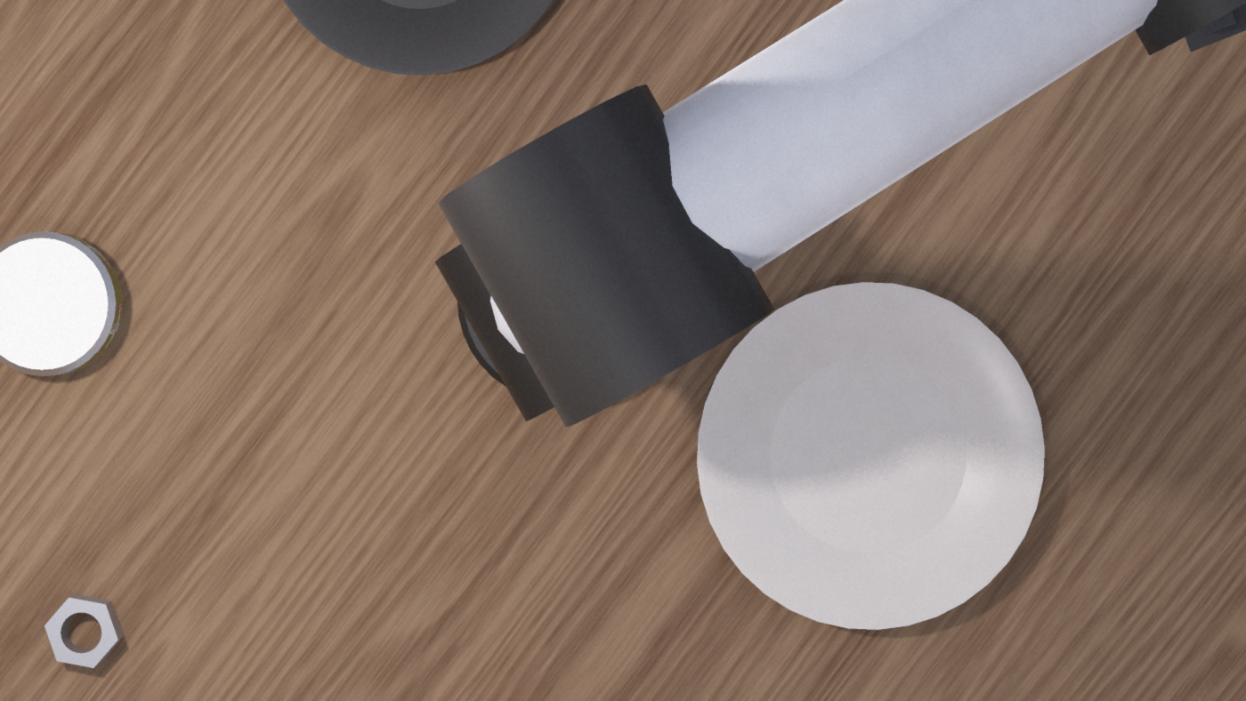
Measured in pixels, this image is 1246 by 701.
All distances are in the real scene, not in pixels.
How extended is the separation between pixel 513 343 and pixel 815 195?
43.0 cm

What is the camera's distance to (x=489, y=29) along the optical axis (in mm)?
1719

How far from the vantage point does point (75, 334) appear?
1698mm

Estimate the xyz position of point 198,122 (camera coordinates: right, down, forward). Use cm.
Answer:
(-25.4, -13.7, 173.2)

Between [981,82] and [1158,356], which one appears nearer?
[981,82]

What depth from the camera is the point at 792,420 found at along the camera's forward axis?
5.686 feet

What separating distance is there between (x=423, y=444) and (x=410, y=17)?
0.838ft

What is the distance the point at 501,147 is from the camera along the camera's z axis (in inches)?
68.24

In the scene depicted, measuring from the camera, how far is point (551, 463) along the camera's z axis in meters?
1.737

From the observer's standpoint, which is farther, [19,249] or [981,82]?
[19,249]

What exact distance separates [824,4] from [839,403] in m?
0.239

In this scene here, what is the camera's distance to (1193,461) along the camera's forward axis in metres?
1.739

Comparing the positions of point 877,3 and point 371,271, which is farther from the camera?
point 371,271

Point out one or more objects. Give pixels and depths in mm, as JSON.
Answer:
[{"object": "nut", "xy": [62, 639], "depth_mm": 1719}]

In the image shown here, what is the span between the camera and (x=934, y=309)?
1719mm

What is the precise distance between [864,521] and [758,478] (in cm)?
6.9

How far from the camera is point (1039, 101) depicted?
1.735 meters

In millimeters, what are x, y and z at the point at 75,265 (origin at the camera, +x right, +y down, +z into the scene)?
(-321, -50, 1698)
